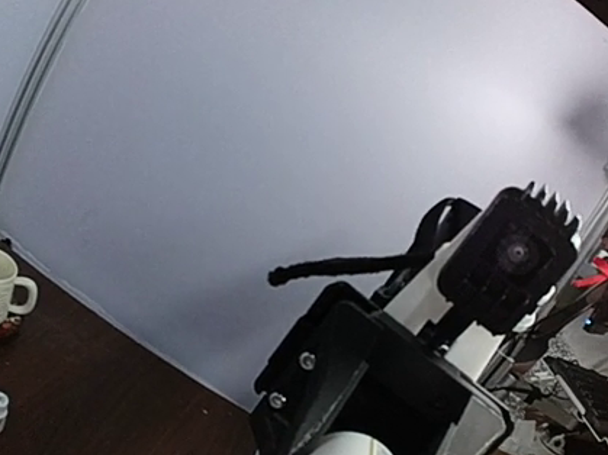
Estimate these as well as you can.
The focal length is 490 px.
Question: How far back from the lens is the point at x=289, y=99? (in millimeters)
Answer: 803 millimeters

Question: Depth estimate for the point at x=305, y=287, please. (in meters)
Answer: 0.850 meters

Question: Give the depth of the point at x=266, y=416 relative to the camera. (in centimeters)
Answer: 17.8 centimeters

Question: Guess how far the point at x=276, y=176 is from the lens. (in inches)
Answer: 32.5 inches

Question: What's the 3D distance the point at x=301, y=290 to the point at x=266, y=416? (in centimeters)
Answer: 67.6 centimeters

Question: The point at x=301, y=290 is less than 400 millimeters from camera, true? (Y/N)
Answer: N

